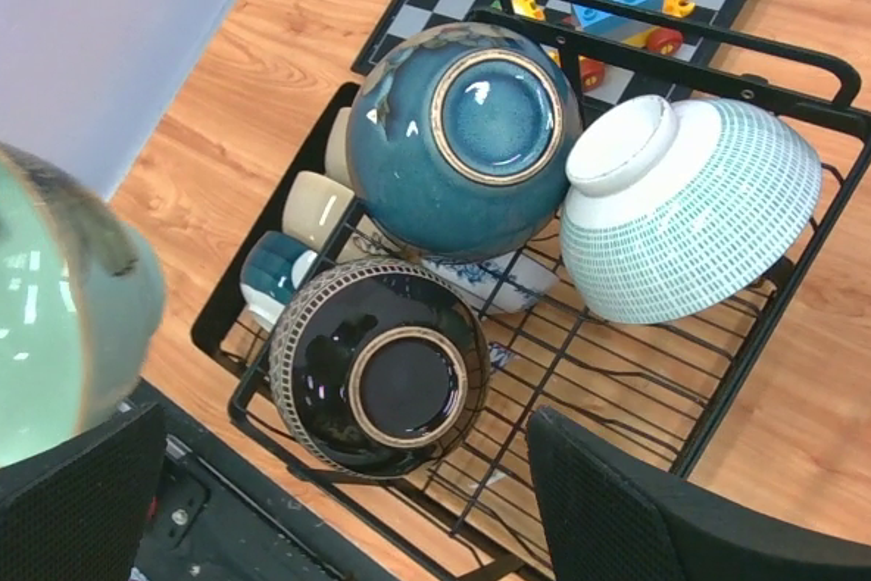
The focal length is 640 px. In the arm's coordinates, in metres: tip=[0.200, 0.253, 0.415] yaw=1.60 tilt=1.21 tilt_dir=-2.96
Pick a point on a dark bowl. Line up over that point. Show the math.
Dark bowl: pixel (384, 368)
Spot straight below the gripper: (547, 502)
Offset right in the image ~ -0.032 m
Offset up in the image ~ 0.043 m
Image right, in the arm's axes = (cos(yaw), sin(yaw)) = (cos(1.60), sin(1.60)) = (-0.029, 1.000)
Image up, in the arm's axes = (-sin(yaw), cos(yaw)) = (-1.000, -0.029)
Move = offset right * image right + offset up * image up = -0.032 * (-0.029, 1.000) + 0.043 * (-1.000, -0.029) = (-0.042, -0.033) m
Goal = tip + move = (0.200, 0.253) + (-0.042, -0.033) = (0.158, 0.220) m
Length of the move = sqrt((-0.042)**2 + (-0.033)**2) = 0.053 m
Lined up before moving (within 0.02 m)? 0.053 >= 0.02, so no
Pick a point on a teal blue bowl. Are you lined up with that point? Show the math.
Teal blue bowl: pixel (459, 140)
Spot straight below the gripper: (547, 502)
Offset right in the image ~ 0.008 m, after correcting for the viewing angle (in raw pixels, the point is left of the landing spot)
Offset up in the image ~ 0.141 m
Image right, in the arm's axes = (cos(yaw), sin(yaw)) = (cos(1.60), sin(1.60)) = (-0.029, 1.000)
Image up, in the arm's axes = (-sin(yaw), cos(yaw)) = (-1.000, -0.029)
Move = offset right * image right + offset up * image up = 0.008 * (-0.029, 1.000) + 0.141 * (-1.000, -0.029) = (-0.141, 0.004) m
Goal = tip + move = (0.200, 0.253) + (-0.141, 0.004) = (0.059, 0.257) m
Length of the move = sqrt((-0.141)**2 + 0.004**2) = 0.141 m
Lined up (within 0.02 m)? 0.141 >= 0.02, so no
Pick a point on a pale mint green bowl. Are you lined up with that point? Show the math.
Pale mint green bowl: pixel (3, 324)
Spot straight below the gripper: (547, 502)
Offset right in the image ~ -0.160 m
Offset up in the image ~ 0.052 m
Image right, in the arm's axes = (cos(yaw), sin(yaw)) = (cos(1.60), sin(1.60)) = (-0.029, 1.000)
Image up, in the arm's axes = (-sin(yaw), cos(yaw)) = (-1.000, -0.029)
Move = offset right * image right + offset up * image up = -0.160 * (-0.029, 1.000) + 0.052 * (-1.000, -0.029) = (-0.047, -0.162) m
Goal = tip + move = (0.200, 0.253) + (-0.047, -0.162) = (0.153, 0.091) m
Length of the move = sqrt((-0.047)**2 + (-0.162)**2) = 0.169 m
Lined up (within 0.02 m)? 0.169 >= 0.02, so no
